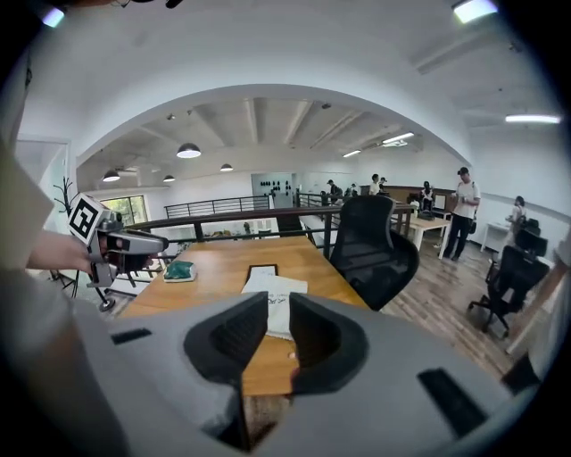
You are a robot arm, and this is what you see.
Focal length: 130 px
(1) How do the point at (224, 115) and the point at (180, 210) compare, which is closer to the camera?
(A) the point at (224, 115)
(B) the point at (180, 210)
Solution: (A)
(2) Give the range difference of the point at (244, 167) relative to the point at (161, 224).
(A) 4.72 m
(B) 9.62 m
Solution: (A)
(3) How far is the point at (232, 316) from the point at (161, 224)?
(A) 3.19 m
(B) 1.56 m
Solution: (B)
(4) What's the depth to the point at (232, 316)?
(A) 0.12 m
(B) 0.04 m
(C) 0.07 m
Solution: (C)
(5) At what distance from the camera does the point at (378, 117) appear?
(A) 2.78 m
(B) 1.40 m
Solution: (A)
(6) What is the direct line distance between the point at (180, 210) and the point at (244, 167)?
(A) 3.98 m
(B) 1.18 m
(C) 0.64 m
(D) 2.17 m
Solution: (A)
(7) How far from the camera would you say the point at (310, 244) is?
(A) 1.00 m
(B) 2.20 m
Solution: (A)
